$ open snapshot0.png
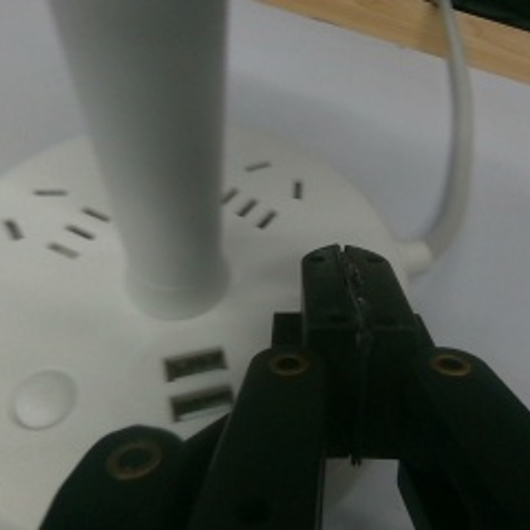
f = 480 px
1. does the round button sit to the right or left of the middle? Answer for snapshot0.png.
Left.
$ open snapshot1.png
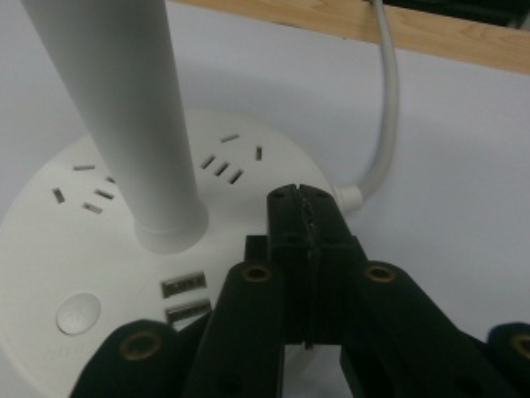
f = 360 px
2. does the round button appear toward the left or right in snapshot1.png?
Left.
